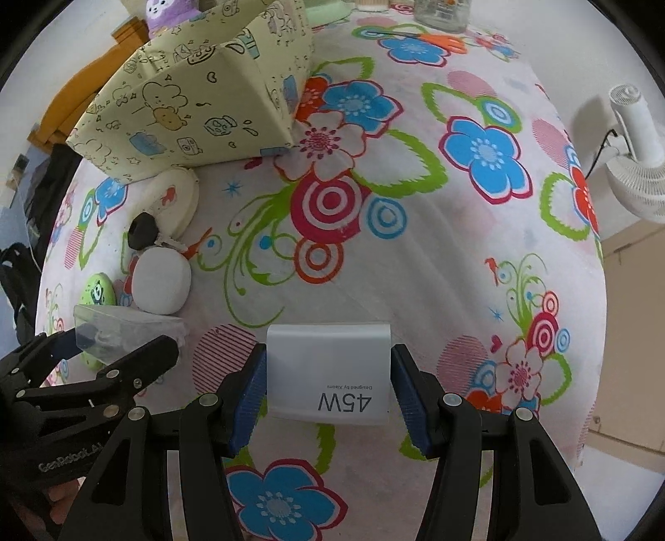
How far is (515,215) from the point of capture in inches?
5.43

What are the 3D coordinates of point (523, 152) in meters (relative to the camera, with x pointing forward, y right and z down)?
(0.145, 0.160, -0.110)

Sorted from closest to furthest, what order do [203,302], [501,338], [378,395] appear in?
[378,395] → [501,338] → [203,302]

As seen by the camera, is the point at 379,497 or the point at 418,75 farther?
the point at 418,75

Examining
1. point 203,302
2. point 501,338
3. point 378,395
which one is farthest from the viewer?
point 203,302

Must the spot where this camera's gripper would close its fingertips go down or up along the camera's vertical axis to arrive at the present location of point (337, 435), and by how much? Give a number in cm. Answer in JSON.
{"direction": "down", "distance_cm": 5.0}

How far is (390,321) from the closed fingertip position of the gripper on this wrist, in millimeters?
37

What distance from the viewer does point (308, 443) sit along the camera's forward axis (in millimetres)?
130

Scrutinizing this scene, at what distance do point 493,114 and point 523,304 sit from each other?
0.167m

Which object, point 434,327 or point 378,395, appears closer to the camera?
point 378,395

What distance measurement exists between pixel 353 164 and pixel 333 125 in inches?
1.70

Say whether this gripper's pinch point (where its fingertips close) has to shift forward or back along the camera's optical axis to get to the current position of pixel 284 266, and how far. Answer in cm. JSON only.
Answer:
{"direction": "forward", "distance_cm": 2.3}

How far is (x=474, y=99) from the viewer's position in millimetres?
160

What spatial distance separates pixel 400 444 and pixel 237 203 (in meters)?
0.188

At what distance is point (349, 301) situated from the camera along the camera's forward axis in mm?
143

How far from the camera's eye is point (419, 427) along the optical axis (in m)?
0.069

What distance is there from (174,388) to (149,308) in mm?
59

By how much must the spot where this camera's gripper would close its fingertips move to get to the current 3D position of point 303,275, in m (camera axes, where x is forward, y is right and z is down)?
(0.020, -0.017, -0.042)

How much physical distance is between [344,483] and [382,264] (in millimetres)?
136

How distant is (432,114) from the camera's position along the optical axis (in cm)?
16.1

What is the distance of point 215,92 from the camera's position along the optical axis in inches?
3.89

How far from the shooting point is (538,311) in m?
0.124

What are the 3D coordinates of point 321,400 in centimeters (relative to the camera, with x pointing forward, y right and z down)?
(10.1, -0.4, 4.9)

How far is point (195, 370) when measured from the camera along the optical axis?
0.147 metres

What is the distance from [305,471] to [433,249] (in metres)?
0.156

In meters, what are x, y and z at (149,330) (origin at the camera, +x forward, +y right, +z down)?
(0.125, -0.109, 0.027)
